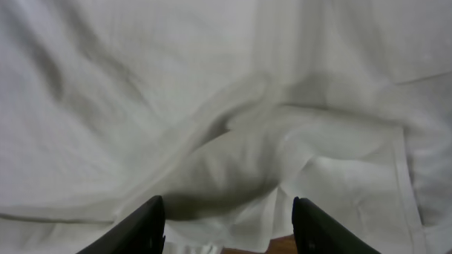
Query: Please say distance from gripper finger tip until the white cloth at <141, 117>. (Unit: cm) Digits only.
Result: 9
